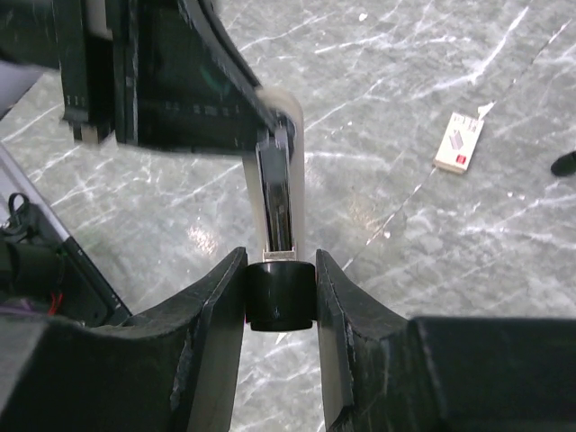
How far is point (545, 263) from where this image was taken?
1.041 ft

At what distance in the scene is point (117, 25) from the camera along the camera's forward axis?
5.34 inches

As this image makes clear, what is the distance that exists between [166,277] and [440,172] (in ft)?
1.037

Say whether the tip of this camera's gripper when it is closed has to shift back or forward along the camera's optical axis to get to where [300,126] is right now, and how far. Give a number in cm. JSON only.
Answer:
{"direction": "forward", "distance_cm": 4.4}

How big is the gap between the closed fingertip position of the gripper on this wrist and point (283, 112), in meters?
0.080

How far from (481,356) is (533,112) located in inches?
15.78

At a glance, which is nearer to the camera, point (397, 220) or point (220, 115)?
point (220, 115)

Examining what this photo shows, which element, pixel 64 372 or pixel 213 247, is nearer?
pixel 64 372

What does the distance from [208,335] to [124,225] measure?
0.386 meters

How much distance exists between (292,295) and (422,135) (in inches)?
11.56

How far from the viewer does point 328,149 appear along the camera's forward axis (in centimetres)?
38.7

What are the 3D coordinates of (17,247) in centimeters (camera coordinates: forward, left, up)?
(37.4, 29.6, -3.6)

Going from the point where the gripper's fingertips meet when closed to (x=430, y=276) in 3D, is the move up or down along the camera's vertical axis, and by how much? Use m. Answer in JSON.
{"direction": "down", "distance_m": 0.041}

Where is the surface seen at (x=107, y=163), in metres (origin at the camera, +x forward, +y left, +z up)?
(0.450, 0.239, 0.065)

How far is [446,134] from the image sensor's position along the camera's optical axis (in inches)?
13.60

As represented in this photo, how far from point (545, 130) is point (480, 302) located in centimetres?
18.0

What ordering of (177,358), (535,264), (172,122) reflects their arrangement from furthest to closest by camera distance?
(535,264)
(172,122)
(177,358)

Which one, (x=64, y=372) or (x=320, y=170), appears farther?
(x=320, y=170)

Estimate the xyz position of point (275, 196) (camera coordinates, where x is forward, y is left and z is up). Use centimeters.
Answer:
(17.8, 0.9, 0.9)

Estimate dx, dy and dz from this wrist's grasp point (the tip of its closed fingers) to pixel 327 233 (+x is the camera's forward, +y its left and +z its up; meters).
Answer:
(0.219, -0.039, -0.002)

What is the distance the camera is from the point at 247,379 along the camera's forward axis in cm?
35.5

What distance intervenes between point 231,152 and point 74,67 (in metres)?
0.077

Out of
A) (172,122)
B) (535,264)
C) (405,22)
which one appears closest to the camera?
(172,122)

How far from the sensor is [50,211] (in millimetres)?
452

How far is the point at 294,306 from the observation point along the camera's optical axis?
13.0cm

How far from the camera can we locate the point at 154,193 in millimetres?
425

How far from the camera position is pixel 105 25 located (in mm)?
136
